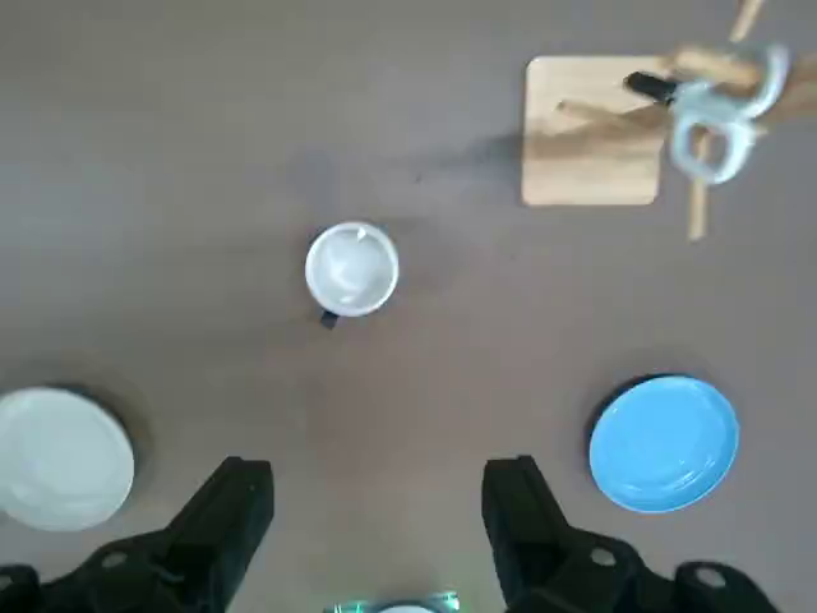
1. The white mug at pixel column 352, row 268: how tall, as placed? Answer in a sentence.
Its top is 0.077 meters up.
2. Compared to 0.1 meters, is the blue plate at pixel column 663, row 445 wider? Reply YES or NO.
YES
